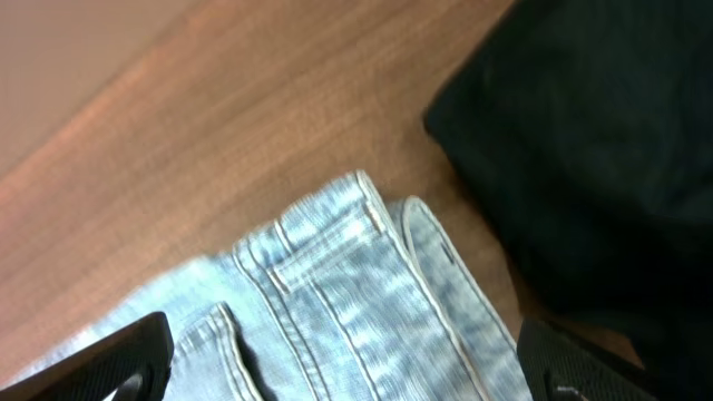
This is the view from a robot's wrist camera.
(1) lateral offset of the black garment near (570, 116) from the gripper fingers in millimetres? A rough figure will do. Digits only. Use signs: + is right.
Solution: +69
(2) Distance the end effector must still advance to draw even with the denim shorts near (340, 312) in millimetres? A rough figure will do. Digits only.
Solution: 77
(3) how far sideways is the denim shorts from the tool tip
I need it in millimetres. A rough figure will do. Digits only. Count right as positive.
Solution: -7
(4) how far till the fingertips are even with the black garment
I need it in millimetres. A rough figure will do. Digits only.
Solution: 42
